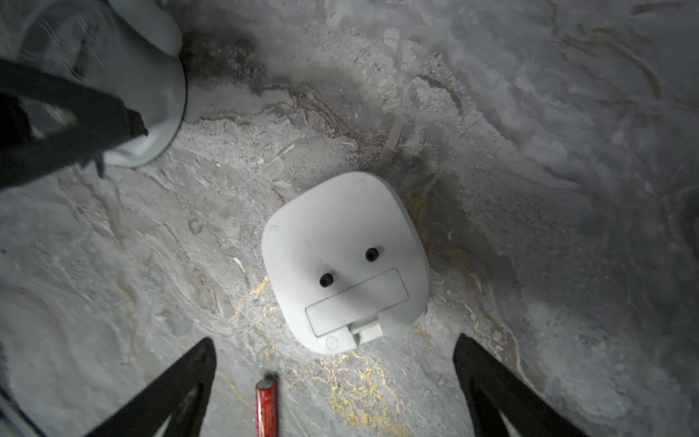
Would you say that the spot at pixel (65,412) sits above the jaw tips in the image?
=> No.
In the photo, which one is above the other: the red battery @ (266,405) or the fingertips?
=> The fingertips appear above the red battery @ (266,405) in the photo.
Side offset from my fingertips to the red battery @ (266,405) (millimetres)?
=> Probably 53 millimetres to the left.
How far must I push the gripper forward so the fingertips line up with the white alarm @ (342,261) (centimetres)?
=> Roughly 5.0 centimetres.
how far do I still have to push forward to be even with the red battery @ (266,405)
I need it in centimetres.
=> The red battery @ (266,405): 3.6 centimetres.
